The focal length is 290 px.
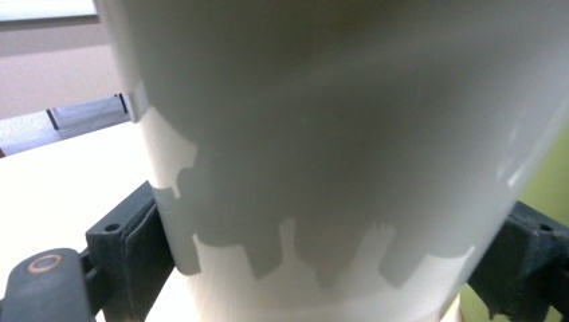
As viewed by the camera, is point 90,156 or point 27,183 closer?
point 27,183

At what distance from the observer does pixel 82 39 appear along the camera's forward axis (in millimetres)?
1290

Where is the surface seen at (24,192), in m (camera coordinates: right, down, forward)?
(-0.256, 0.031, 0.284)

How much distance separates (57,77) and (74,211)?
1401mm

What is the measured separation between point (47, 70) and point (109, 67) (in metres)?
0.24

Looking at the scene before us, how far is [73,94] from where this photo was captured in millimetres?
1379

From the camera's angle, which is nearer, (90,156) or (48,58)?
(90,156)

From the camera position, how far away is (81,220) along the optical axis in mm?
251

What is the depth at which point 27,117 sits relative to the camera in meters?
1.89

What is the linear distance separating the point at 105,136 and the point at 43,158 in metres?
0.07

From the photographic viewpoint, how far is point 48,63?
1258 millimetres

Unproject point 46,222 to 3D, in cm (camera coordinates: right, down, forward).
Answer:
(-20.5, 5.2, 24.9)

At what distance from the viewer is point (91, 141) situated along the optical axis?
0.37 meters

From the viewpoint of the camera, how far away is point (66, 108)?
2.16 meters

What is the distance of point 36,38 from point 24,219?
1349mm

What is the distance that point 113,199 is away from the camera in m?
0.28

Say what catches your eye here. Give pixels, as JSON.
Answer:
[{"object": "bottle", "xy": [553, 181]}]

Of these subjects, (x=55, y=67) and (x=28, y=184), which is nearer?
(x=28, y=184)
